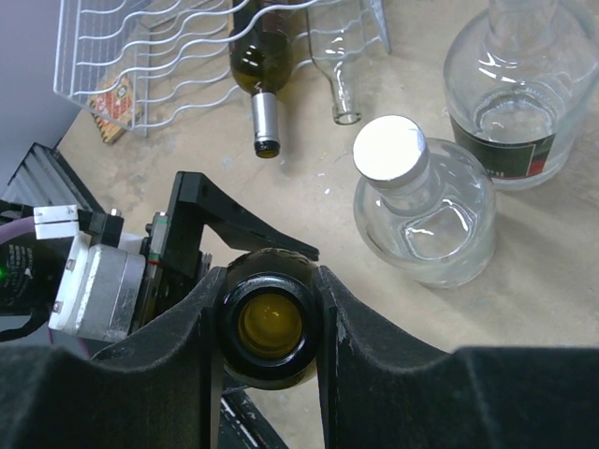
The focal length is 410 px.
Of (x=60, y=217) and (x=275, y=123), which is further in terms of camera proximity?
(x=275, y=123)

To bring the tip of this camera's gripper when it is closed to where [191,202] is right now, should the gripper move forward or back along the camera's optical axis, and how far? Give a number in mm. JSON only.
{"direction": "forward", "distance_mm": 96}

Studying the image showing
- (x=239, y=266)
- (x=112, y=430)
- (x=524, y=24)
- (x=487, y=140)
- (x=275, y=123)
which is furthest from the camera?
(x=275, y=123)

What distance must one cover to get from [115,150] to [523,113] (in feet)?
1.858

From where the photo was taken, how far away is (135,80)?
0.601m

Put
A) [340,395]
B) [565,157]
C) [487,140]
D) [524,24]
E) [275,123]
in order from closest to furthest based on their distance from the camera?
[340,395], [524,24], [487,140], [565,157], [275,123]

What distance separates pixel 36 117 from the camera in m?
0.699

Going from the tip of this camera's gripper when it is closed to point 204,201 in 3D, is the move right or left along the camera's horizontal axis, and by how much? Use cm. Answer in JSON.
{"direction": "left", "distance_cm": 4.9}

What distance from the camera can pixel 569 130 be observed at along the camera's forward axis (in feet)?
0.934

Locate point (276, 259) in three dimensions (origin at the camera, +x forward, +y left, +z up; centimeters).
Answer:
(12.7, 0.7, -1.1)

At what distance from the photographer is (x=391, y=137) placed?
19.0 cm

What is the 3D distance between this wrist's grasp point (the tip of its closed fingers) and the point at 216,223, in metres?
0.135

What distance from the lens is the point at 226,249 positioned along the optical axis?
49.7cm

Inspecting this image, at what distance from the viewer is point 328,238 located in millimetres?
446

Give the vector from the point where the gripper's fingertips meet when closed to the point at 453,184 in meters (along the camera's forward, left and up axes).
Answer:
(0.095, -0.101, 0.041)

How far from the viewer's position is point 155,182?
0.573 m

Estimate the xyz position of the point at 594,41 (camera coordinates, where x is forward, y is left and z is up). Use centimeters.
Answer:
(24.3, -16.9, 10.5)

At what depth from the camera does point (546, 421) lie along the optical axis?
32 millimetres

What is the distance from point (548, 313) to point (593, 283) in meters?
0.041

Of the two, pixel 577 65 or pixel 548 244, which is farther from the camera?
pixel 548 244

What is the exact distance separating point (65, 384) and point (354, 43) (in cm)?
46.3

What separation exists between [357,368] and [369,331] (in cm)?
1.4

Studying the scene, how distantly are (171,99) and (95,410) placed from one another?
61.1 cm

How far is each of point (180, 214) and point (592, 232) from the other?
33.3 centimetres

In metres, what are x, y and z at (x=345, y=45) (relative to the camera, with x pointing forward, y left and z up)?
(0.438, -0.048, 0.191)

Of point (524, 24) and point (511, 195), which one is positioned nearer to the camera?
point (524, 24)

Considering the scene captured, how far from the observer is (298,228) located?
463 millimetres
